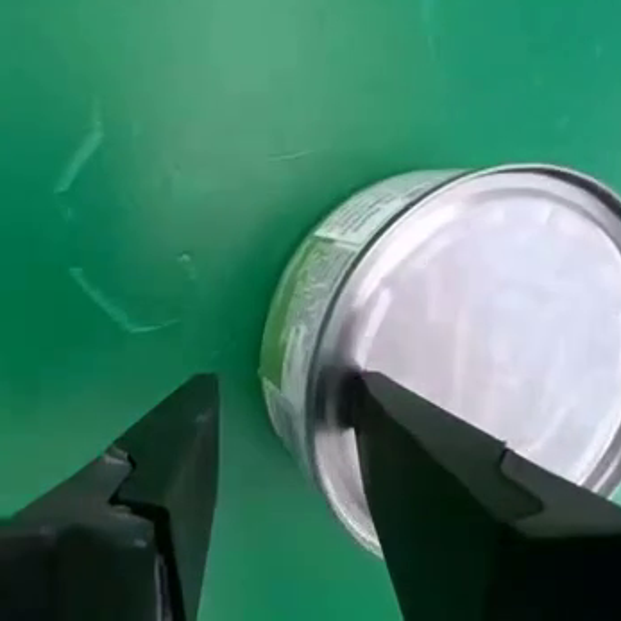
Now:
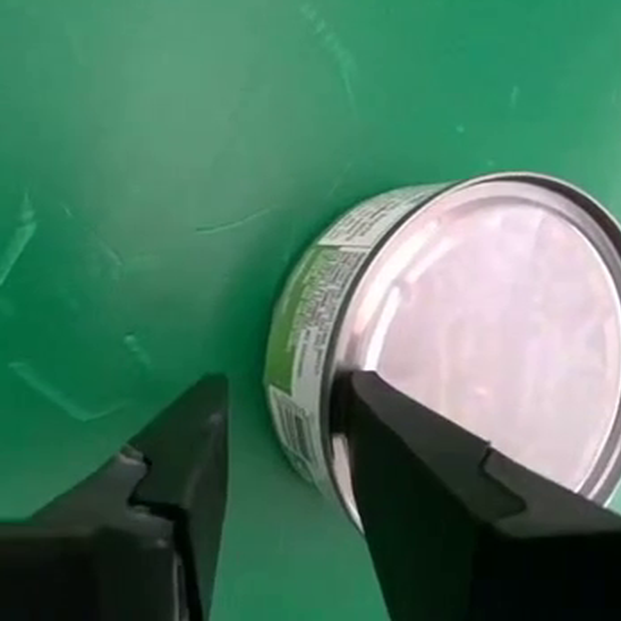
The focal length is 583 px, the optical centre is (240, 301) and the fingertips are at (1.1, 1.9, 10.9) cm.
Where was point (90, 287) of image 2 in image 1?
[150, 202]
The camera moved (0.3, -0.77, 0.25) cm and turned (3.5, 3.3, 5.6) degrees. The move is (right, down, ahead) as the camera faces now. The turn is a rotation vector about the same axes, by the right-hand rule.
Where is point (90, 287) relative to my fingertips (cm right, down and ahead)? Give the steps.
Same point in image 1: (150, 202)
Lens distortion: small
Without the rotation = (150, 202) rotated by (-3.5, -3.3, -5.6) degrees = (109, 248)
Shift in y = 248 - 287 = -39 px
Pixels from centre = 248 - 301 = -53 px
Depth = (focal length * move down - pixels from centre * move ahead) / shift = (583 * (-0.77) - (-53) * 0.25) / (-39) = (-448.91 - (-13.25)) / (-39) = -435.66 / (-39) = 11.2 cm
Right of the camera = (x - centre x) * depth / focal length = (90 - 240) * 11.2 / 583 = -2.9 cm
Down from the camera = (y - centre y) * depth / focal length = (287 - 301) * 11.2 / 583 = -0.3 cm
Offset = (right, down, depth) - fingertips = (-2.9, -0.3, 11.2) - (1.1, 1.9, 10.9) = (-4.0, -2.2, 0.3) cm
Between the fingers? no
